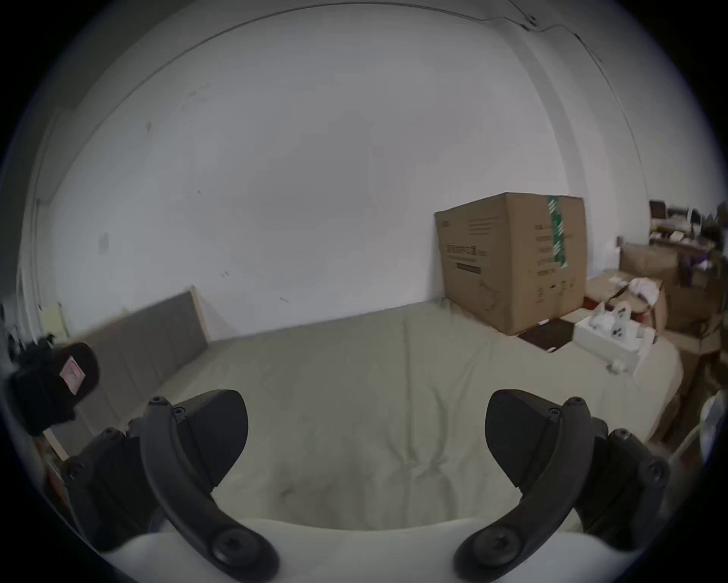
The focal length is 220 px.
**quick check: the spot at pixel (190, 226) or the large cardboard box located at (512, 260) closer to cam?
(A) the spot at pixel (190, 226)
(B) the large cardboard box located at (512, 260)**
(B)

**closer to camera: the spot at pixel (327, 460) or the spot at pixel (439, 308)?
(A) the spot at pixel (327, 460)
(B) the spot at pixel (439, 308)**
(A)

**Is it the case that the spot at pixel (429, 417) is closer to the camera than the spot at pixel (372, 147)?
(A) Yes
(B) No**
(A)

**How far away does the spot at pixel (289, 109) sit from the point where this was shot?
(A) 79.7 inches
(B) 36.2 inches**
(B)

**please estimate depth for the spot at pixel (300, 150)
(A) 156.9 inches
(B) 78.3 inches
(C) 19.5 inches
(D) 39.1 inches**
(D)

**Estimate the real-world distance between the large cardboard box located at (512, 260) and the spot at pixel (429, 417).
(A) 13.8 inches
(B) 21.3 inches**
(B)

